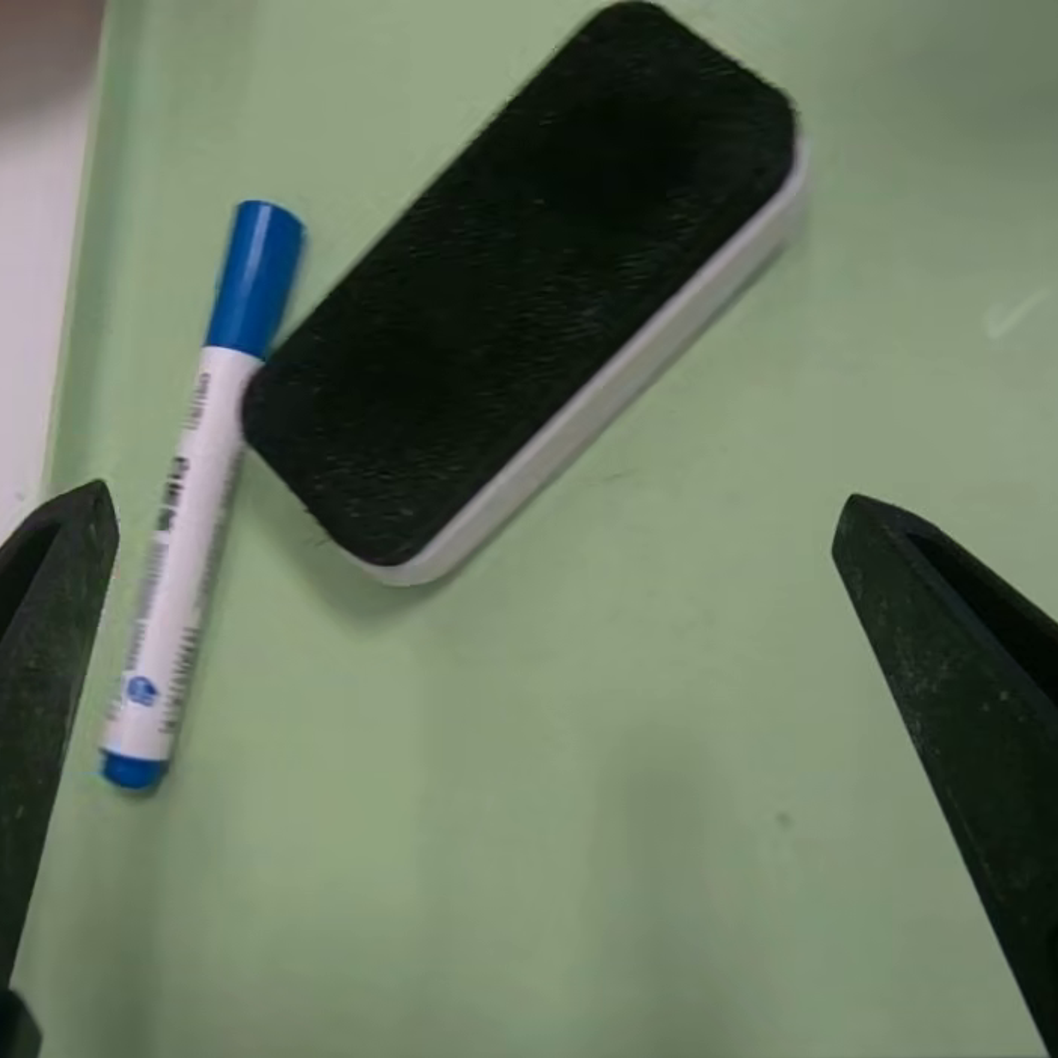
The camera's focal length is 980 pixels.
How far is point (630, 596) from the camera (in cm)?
20.9
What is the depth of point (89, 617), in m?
0.112
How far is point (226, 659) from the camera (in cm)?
23.6
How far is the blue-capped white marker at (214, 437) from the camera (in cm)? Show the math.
Actual span ≈ 14.3 cm
Edge pixels: (124, 788), (274, 205)
Span in pixels = √((274 − 124)² + (788 − 205)²) = 602 px
Distance from the camera = focal length × actual span ÷ span in pixels = 980 × 14.3 ÷ 602 = 23.3 cm
